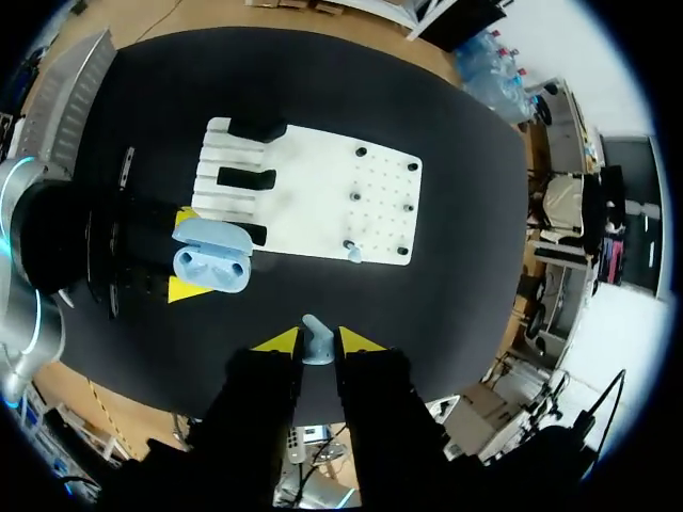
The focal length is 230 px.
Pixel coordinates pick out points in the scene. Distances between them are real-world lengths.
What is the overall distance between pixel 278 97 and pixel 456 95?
0.332m

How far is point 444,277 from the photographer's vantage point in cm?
34.0

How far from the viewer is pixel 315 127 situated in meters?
0.260

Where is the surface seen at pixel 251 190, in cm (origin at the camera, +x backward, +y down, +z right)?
(-24.8, -6.8, -8.9)

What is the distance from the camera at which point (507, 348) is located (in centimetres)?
165.6

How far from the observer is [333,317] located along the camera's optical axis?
0.992 feet

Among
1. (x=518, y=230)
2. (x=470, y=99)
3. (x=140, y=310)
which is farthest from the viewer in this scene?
(x=518, y=230)

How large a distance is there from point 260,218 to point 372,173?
153 millimetres

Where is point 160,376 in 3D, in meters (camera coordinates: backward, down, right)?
(-0.247, 0.207, -0.272)

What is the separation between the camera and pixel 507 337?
160.8 cm

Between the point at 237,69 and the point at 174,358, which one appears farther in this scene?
the point at 174,358

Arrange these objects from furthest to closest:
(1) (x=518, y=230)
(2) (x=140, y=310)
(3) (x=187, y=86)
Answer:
1. (1) (x=518, y=230)
2. (2) (x=140, y=310)
3. (3) (x=187, y=86)

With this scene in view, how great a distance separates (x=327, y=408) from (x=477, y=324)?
1.143ft

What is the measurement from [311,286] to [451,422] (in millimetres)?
1870

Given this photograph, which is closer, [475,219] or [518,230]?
[475,219]

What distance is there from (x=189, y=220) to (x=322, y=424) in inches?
16.56

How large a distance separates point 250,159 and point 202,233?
0.168 metres

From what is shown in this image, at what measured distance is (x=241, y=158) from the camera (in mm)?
238

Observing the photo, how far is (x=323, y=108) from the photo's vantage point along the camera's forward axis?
0.848 ft

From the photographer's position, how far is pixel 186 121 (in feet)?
0.709

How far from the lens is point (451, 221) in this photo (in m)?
0.329

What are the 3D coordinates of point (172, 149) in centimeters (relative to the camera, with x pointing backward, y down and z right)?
(-21.8, -12.7, -19.9)

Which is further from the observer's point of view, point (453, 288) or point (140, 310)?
point (453, 288)
